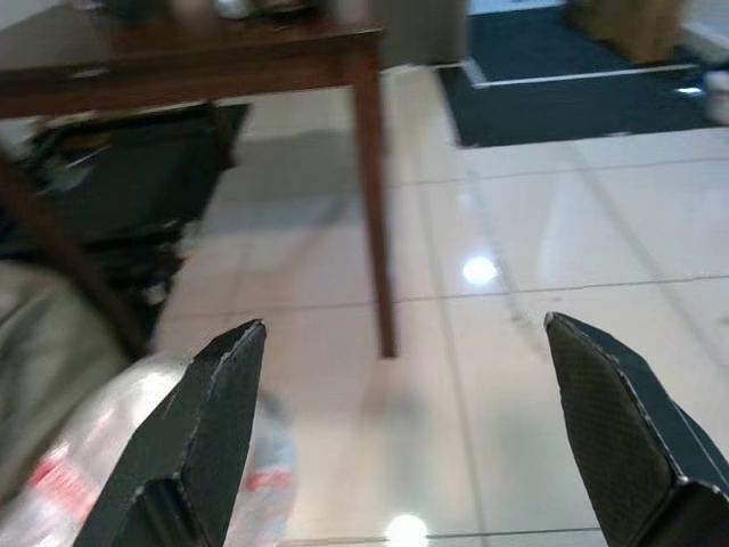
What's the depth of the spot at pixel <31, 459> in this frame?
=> approximately 644 mm
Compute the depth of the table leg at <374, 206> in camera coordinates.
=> approximately 763 mm
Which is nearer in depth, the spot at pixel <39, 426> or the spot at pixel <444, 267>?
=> the spot at pixel <39, 426>
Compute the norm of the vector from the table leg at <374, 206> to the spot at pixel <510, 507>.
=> approximately 554 mm
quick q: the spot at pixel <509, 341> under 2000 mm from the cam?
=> yes
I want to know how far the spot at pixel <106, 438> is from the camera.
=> approximately 634 mm
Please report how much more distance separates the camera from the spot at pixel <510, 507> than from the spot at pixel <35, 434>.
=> approximately 139 mm
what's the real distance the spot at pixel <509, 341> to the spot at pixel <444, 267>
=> approximately 272 mm
